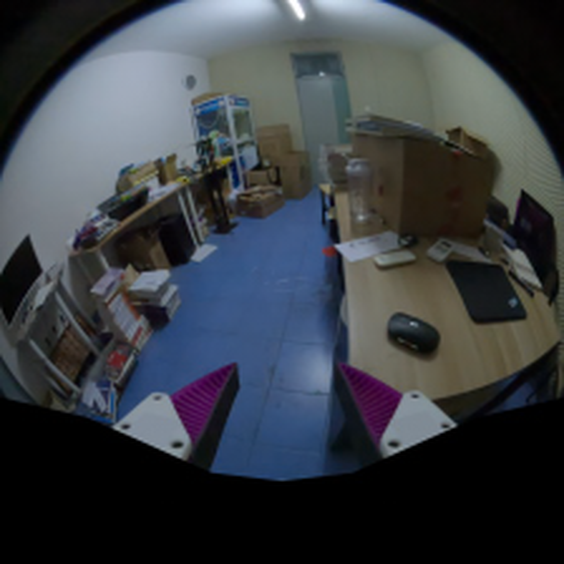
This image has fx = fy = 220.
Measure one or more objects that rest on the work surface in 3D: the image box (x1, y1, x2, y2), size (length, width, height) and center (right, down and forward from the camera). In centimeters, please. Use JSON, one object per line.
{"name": "black computer mouse", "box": [388, 312, 441, 352], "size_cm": [9.8, 4.8, 3.0], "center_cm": [21.8, 9.1, 31.4]}

